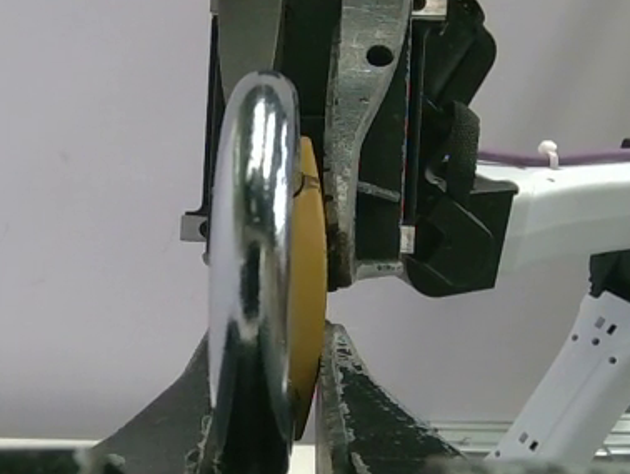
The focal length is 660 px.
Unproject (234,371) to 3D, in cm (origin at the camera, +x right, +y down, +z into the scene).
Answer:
(-1.0, 1.7, 8.4)

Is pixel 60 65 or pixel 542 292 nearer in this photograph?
pixel 60 65

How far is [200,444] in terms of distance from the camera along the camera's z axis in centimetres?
7.8

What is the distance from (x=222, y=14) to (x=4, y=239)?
60.2cm

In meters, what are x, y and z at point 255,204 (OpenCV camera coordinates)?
(-0.008, -0.004, 0.083)

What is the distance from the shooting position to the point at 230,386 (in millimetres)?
84

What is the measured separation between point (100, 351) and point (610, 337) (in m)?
0.557

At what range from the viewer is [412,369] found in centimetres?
83.2

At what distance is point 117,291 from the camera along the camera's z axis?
2.434 ft

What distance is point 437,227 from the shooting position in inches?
12.30

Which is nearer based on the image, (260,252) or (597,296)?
(260,252)

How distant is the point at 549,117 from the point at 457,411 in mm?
393

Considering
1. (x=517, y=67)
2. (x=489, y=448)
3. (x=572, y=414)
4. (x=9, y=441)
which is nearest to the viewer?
(x=572, y=414)

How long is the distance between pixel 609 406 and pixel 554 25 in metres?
0.391

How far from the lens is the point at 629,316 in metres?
0.467

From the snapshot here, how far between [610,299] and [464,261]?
0.702ft

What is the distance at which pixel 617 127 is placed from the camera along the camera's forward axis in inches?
28.55

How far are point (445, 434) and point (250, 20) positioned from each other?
29.50 inches

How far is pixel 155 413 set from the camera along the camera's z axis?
0.089m

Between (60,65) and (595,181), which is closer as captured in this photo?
(595,181)

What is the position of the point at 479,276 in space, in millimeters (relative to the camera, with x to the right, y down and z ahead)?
(83, 20, 334)

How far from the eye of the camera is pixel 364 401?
95mm

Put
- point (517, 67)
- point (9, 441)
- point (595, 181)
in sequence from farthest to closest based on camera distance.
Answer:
1. point (9, 441)
2. point (517, 67)
3. point (595, 181)
